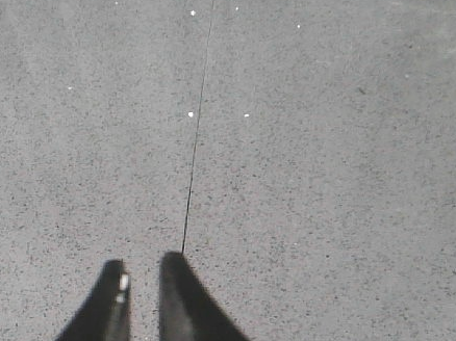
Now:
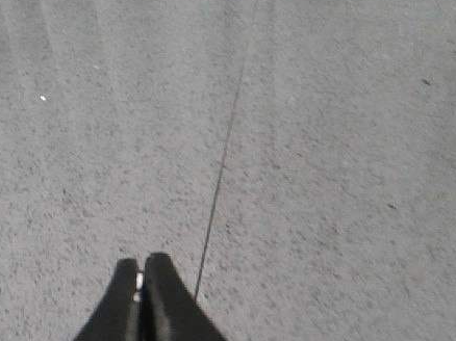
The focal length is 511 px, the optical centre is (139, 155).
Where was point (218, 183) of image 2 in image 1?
[187, 208]
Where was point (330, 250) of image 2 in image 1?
[280, 267]
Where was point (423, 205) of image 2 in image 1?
[354, 219]
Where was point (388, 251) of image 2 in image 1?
[325, 264]
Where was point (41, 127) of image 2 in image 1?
[27, 159]
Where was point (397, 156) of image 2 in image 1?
[334, 171]
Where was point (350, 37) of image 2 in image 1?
[297, 42]
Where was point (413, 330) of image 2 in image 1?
[342, 333]
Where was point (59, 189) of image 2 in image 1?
[53, 224]
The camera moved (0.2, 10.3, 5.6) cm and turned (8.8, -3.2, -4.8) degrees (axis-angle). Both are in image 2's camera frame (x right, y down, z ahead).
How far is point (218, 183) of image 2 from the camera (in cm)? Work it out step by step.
Same point in image 1: (187, 208)
Lens distortion: small
With the camera's turn undone = (187, 208) rotated by (-8.8, 3.2, 4.8) degrees = (210, 295)
Parallax in y = 295 - 183 = 112 px
Pixels from centre = 295 - 155 = 140 px
Depth = (focal length * move down - pixels from centre * move ahead) / parallax = (511 * 10.3 - 140 * 5.6) / 112 = (5263.3 - 784) / 112 = 4479.3 / 112 = 40.0 cm
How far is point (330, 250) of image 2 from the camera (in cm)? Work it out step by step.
Same point in image 1: (280, 267)
Lens distortion: small
With the camera's turn undone = (280, 267) rotated by (-8.8, 3.2, 4.8) degrees = (305, 369)
Parallax in y = 369 - 250 = 119 px
Pixels from centre = 369 - 155 = 214 px
Depth = (focal length * move down - pixels from centre * move ahead) / parallax = (511 * 10.3 - 214 * 5.6) / 119 = (5263.3 - 1198.4) / 119 = 4064.9 / 119 = 34.2 cm
